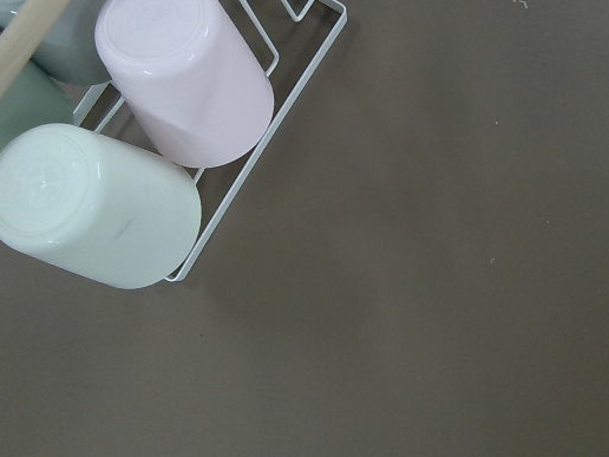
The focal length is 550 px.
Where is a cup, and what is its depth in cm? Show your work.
Location: (190, 78)
Edge pixels: (130, 104), (239, 34)
Span in the image = √((239 - 130)² + (104 - 34)²) = 130 px
True span ≈ 6.1 cm
Depth = focal length · true span / span in the image = 550 · 6.1 / 130 = 25.8 cm
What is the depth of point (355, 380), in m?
0.363
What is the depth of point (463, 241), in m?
0.374
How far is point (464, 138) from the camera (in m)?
0.386
